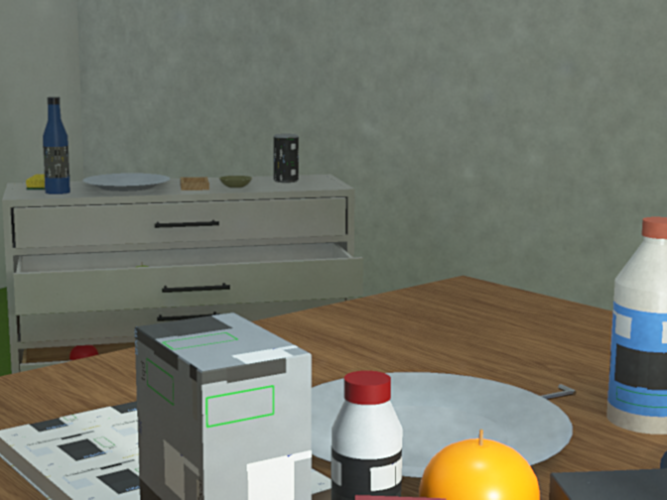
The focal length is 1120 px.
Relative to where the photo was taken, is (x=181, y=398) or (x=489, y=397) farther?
(x=489, y=397)

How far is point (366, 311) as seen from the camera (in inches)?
50.94

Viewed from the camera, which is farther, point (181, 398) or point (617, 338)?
point (617, 338)

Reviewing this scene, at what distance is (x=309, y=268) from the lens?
2.621 m

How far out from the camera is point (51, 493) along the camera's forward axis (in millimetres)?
788

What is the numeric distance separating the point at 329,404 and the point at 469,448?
26.4 cm

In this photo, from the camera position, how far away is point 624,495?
2.230 ft

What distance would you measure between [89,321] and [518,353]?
1.751m

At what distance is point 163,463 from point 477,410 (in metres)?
0.393

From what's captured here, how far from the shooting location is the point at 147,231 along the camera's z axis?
105.96 inches

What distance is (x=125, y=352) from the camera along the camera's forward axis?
1.130 meters

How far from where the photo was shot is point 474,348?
45.36 inches

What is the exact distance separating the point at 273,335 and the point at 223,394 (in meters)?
0.065

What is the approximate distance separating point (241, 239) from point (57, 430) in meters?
1.895

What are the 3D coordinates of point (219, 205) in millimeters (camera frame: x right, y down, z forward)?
(-277, -107, 2719)

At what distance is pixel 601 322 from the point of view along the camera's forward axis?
1251 mm

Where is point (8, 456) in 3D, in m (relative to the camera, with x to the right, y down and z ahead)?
(-0.249, 0.158, 0.853)

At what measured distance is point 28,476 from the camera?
822 mm

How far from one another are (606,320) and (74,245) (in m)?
1.678

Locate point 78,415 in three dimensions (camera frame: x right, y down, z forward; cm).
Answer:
(-20.7, 13.4, 90.7)
